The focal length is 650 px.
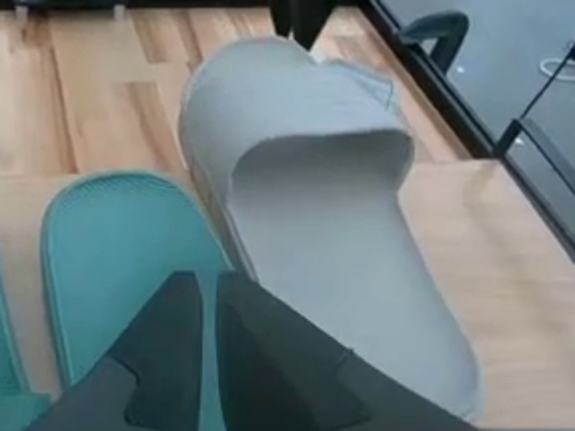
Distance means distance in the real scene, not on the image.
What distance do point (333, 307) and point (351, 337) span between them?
16 mm

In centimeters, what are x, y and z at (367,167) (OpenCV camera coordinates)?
(3.8, -2.4, 33.6)

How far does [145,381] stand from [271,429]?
17mm

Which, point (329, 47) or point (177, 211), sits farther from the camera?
point (329, 47)

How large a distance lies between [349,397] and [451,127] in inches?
26.55

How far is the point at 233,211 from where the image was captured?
31.1 centimetres

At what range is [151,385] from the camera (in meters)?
0.07

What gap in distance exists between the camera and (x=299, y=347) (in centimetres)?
7.9

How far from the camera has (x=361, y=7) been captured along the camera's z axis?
83.3 cm

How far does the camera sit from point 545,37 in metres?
2.81

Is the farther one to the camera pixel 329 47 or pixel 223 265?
pixel 329 47

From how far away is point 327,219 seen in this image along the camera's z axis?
324 millimetres

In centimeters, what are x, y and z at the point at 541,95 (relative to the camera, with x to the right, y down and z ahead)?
(83.9, -41.1, 237.7)

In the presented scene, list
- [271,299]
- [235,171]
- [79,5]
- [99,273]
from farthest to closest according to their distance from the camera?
1. [79,5]
2. [235,171]
3. [99,273]
4. [271,299]

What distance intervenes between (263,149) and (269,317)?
0.734 feet

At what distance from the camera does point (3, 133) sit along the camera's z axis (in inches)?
21.06

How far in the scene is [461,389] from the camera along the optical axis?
27.7cm

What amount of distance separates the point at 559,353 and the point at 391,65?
48.0cm

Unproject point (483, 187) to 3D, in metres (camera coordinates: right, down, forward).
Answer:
(0.114, -0.018, 0.419)

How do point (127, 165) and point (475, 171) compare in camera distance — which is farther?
point (127, 165)

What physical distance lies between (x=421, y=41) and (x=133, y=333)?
2.471ft

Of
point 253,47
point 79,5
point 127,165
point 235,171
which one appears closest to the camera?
point 235,171

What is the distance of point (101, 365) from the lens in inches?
2.74
